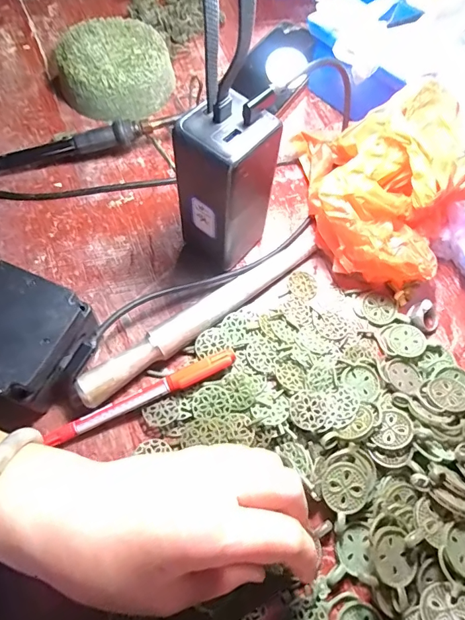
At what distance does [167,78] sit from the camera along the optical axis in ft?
1.407

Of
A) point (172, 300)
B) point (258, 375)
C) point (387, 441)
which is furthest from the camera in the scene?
point (172, 300)

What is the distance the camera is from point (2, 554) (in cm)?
22.0

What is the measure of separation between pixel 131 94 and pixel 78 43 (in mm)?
75

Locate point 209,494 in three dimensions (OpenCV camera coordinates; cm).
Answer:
(-1.1, 9.0, 22.2)

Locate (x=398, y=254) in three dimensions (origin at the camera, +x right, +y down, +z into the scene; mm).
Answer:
(125, -42, 317)

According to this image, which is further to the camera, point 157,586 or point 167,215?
point 167,215

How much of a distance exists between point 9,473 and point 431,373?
0.278 metres

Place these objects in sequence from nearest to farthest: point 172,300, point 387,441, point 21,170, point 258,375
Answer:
point 387,441
point 258,375
point 172,300
point 21,170

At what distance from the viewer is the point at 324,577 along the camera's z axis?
27.4cm

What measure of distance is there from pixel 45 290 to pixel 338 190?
21.4cm

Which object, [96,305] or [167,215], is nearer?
[96,305]

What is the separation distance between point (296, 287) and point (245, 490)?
17.6cm

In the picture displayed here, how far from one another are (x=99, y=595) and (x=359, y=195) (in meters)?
0.277

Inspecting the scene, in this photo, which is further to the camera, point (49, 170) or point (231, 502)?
point (49, 170)

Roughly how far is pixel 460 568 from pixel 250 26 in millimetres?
311

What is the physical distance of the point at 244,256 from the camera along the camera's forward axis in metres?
0.369

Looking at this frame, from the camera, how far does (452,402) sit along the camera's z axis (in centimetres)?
30.0

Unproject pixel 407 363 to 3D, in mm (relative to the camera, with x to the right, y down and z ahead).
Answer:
(135, 40, 329)

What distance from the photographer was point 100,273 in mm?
358

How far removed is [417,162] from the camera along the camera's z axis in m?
0.307

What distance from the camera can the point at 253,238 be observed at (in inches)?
14.56

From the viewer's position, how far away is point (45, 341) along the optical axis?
0.927 feet
